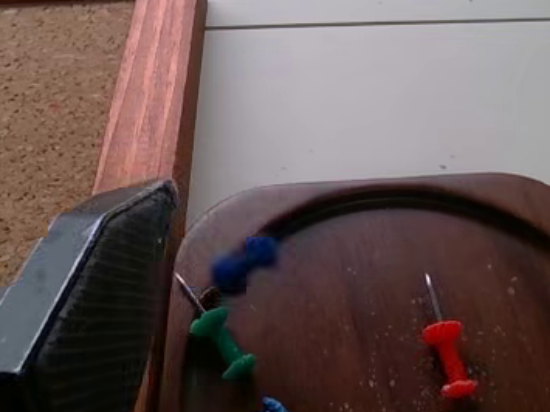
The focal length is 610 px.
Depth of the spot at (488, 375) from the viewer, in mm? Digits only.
116

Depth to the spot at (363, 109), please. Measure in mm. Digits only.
169

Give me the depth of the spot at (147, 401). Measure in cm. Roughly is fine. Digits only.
11

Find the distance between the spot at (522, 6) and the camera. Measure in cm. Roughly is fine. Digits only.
20

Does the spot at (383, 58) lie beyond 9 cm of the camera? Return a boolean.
true

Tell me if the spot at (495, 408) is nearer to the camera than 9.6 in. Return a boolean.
true

